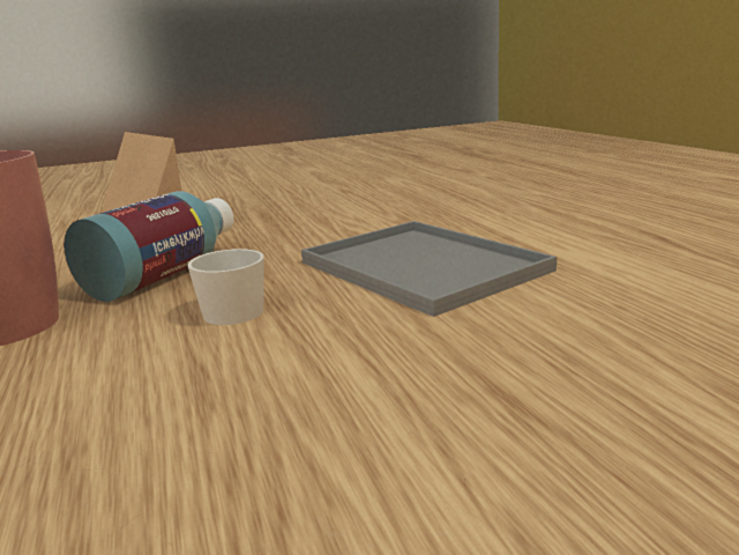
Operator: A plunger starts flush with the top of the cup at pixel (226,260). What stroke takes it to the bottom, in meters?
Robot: 0.032
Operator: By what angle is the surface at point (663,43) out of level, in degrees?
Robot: 90
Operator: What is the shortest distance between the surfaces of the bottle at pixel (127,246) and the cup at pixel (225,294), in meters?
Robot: 0.052
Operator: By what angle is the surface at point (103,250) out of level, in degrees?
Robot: 90
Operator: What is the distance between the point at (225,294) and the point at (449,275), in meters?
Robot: 0.155
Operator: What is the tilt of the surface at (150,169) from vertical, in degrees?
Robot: 27
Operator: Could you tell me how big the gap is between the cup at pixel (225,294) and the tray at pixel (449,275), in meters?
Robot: 0.065
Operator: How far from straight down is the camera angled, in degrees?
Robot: 71
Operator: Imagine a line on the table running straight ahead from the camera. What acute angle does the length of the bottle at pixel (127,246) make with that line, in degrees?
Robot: 29
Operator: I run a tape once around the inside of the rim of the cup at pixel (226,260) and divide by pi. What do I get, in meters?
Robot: 0.042
